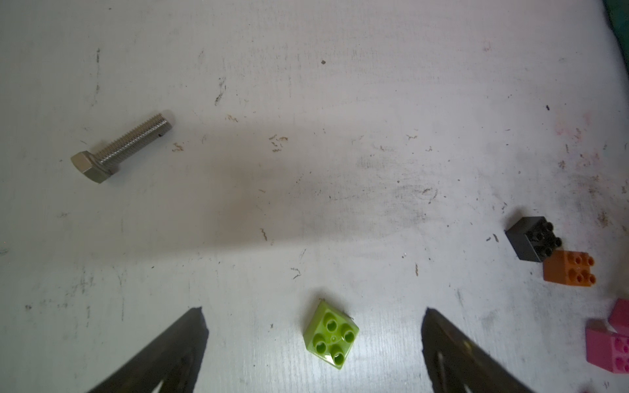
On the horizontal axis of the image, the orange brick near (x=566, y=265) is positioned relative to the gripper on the right.
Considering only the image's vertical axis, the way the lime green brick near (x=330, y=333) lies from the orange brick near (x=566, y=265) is down.
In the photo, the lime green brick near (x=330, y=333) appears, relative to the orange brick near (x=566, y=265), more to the left.
